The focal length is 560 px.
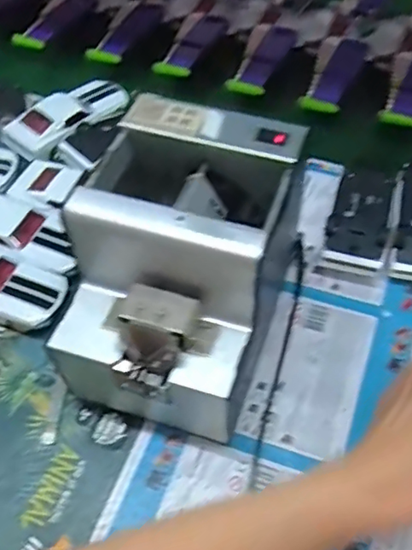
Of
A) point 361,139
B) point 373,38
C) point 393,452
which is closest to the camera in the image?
point 393,452

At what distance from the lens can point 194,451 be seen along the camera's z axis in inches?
15.56

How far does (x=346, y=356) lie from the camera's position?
17.17 inches

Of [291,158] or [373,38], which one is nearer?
[291,158]

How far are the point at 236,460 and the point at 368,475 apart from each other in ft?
0.437

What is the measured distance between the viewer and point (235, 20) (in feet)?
2.267

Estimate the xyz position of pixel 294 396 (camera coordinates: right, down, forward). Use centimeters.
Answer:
(6.7, 9.2, 41.7)

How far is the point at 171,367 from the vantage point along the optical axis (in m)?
0.347

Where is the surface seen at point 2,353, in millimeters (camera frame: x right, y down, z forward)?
(-162, 63, 453)

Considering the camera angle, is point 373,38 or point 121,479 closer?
point 121,479

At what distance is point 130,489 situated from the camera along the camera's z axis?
1.249 ft

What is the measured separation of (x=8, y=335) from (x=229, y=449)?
0.204 m

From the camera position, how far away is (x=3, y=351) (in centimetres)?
45.4

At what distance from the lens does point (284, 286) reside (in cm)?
47.2

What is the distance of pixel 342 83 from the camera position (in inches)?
24.17

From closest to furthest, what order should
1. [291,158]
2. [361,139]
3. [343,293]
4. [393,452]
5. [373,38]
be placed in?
1. [393,452]
2. [291,158]
3. [343,293]
4. [361,139]
5. [373,38]

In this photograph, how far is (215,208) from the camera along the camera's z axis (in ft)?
1.259

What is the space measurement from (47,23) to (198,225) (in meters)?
0.483

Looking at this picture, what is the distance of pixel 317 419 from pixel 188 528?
6.34 inches

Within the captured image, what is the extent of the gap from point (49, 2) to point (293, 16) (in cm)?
29.2

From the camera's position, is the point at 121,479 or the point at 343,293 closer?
the point at 121,479

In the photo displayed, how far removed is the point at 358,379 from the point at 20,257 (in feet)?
0.951

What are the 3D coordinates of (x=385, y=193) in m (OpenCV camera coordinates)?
(0.158, -0.071, 0.498)
